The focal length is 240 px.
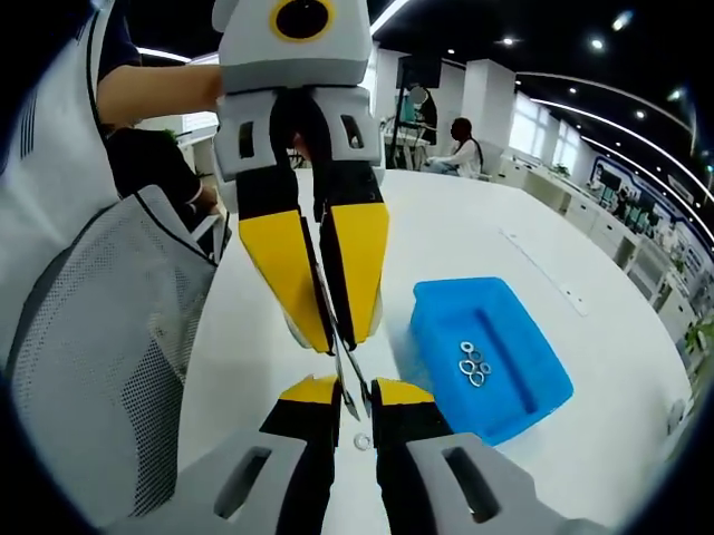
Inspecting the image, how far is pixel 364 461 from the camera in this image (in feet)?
0.458

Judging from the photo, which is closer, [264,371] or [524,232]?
[264,371]

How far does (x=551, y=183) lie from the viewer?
2.051 m

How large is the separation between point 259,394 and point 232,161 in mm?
187

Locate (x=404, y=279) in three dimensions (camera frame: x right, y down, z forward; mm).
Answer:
(62, 9, 320)

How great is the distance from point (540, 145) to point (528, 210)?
544.7 centimetres

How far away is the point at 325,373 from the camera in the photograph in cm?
20.2

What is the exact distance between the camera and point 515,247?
433 millimetres

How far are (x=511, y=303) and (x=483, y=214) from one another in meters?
0.410

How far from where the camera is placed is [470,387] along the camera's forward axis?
19.3cm

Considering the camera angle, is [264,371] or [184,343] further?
[184,343]

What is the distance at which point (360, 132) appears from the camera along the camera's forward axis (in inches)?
3.67

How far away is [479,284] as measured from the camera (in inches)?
9.83

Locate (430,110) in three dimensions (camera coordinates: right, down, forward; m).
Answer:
(0.671, -1.530, 1.777)

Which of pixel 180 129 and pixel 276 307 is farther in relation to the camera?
pixel 180 129

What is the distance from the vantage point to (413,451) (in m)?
0.051

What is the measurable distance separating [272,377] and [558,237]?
0.796 metres

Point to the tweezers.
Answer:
(341, 371)
